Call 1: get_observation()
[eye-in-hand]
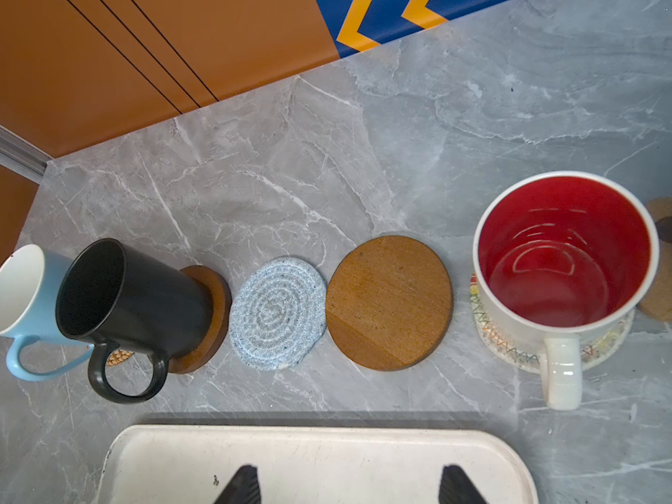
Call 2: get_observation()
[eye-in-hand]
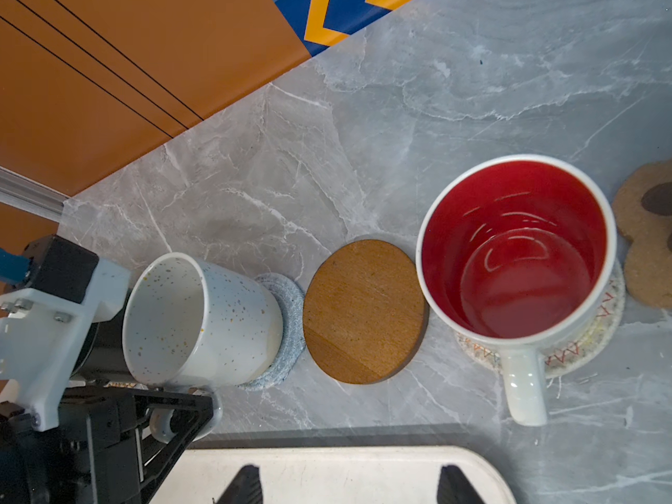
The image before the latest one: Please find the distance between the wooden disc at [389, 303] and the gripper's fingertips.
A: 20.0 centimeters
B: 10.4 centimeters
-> A
